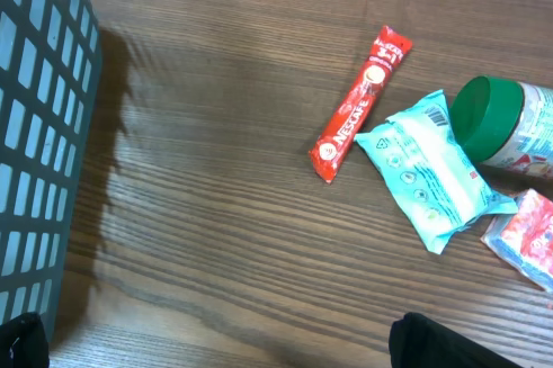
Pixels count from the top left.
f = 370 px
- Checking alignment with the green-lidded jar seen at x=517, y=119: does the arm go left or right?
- Hmm, right.
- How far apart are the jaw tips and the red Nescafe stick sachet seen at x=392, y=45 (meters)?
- It measures 0.336 m.
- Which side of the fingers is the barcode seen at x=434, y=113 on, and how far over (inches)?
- Just about 6.9 in to the right.
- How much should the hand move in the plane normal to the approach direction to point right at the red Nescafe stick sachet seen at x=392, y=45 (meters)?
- Go 0.155 m to the right and 0.055 m up.
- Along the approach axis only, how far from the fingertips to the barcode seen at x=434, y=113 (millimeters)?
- Around 233 mm forward.
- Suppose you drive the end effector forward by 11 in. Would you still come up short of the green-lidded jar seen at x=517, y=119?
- No.
